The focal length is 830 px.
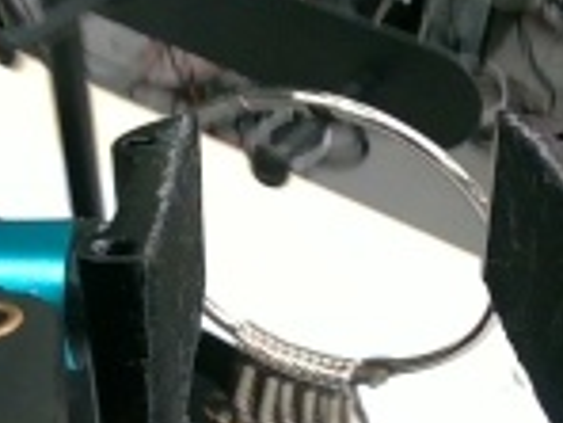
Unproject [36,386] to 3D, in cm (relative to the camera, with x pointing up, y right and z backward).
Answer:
(-1.4, -1.9, -6.5)

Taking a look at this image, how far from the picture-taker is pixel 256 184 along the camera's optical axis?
0.45 m

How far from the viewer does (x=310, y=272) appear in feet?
1.30

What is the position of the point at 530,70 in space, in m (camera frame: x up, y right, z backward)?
(0.299, 0.530, -1.766)

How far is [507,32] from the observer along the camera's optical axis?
1818 mm

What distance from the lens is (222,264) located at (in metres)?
0.40

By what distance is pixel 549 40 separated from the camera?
186.4 centimetres

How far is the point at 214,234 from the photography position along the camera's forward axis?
1.357 feet

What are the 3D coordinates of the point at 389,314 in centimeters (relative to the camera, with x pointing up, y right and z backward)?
(-4.7, 4.9, -37.5)

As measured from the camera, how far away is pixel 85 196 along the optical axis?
276 mm

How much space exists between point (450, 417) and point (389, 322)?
5.6cm

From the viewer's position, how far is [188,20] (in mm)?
196

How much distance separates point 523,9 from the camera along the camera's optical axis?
5.958 feet
